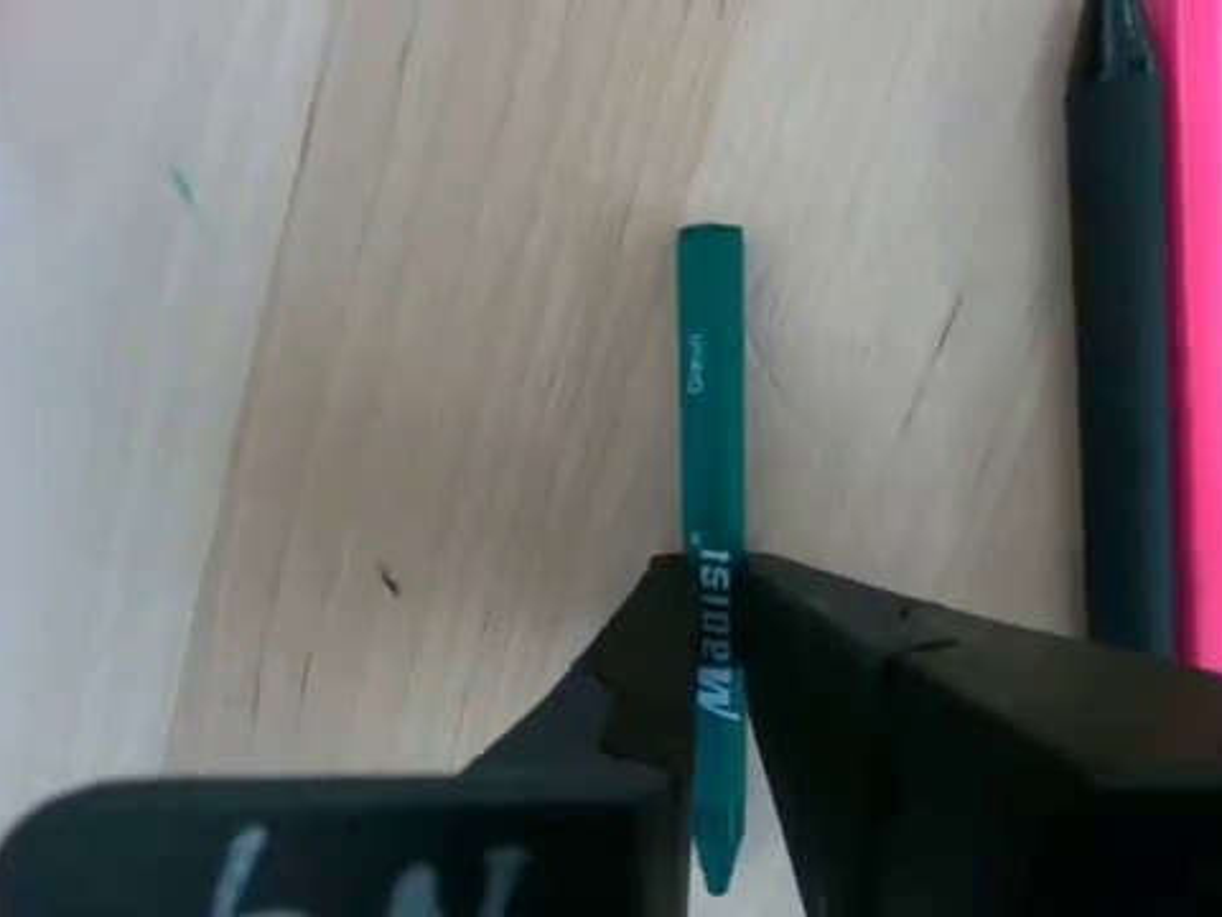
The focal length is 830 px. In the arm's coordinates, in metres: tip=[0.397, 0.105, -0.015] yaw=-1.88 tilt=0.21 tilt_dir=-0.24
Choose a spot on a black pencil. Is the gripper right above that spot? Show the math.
Black pencil: at (1123, 306)
Going straight down, the gripper lands at: (729, 596)
Gap right in the image ~ 0.044 m
Gap up in the image ~ 0.038 m
Image right, in the arm's axes = (cos(yaw), sin(yaw)) = (cos(-1.88), sin(-1.88)) = (-0.304, -0.953)
Image up, in the arm's axes = (-sin(yaw), cos(yaw)) = (0.953, -0.304)
Move = gap right * image right + gap up * image up = 0.044 * (-0.304, -0.953) + 0.038 * (0.953, -0.304) = (0.023, -0.053) m
Target = tip + move = (0.397, 0.105) + (0.023, -0.053) = (0.420, 0.052) m
Distance to move = sqrt(0.023**2 + (-0.053)**2) = 0.058 m
Lined up (within 0.02 m)? 0.058 >= 0.02, so no
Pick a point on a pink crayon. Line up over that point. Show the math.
Pink crayon: at (1207, 306)
Going straight down, the gripper lands at: (729, 596)
Gap right in the image ~ 0.054 m
Gap up in the image ~ 0.038 m
Image right, in the arm's axes = (cos(yaw), sin(yaw)) = (cos(-1.88), sin(-1.88)) = (-0.304, -0.953)
Image up, in the arm's axes = (-sin(yaw), cos(yaw)) = (0.953, -0.304)
Move = gap right * image right + gap up * image up = 0.054 * (-0.304, -0.953) + 0.038 * (0.953, -0.304) = (0.020, -0.063) m
Target = tip + move = (0.397, 0.105) + (0.020, -0.063) = (0.417, 0.042) m
Distance to move = sqrt(0.020**2 + (-0.063)**2) = 0.066 m
Lined up already (within 0.02 m)? 0.066 >= 0.02, so no
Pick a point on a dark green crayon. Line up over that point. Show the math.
Dark green crayon: at (703, 383)
Going straight down, the gripper lands at: (729, 596)
Gap right in the image ~ -0.004 m
Gap up in the image ~ 0.029 m
Image right, in the arm's axes = (cos(yaw), sin(yaw)) = (cos(-1.88), sin(-1.88)) = (-0.304, -0.953)
Image up, in the arm's axes = (-sin(yaw), cos(yaw)) = (0.953, -0.304)
Move = gap right * image right + gap up * image up = -0.004 * (-0.304, -0.953) + 0.029 * (0.953, -0.304) = (0.029, -0.005) m
Target = tip + move = (0.397, 0.105) + (0.029, -0.005) = (0.426, 0.100) m
Distance to move = sqrt(0.029**2 + (-0.005)**2) = 0.029 m
Lined up already (within 0.02 m)? 0.029 >= 0.02, so no
